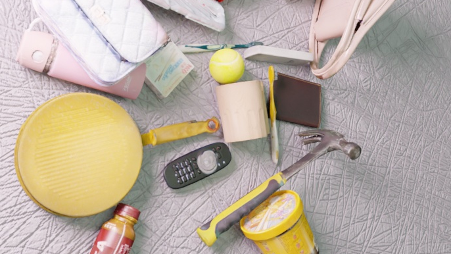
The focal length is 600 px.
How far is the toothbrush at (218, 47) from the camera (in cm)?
114.0
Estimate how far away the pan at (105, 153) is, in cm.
99.4
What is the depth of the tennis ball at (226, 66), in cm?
111.1
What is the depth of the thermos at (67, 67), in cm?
96.8
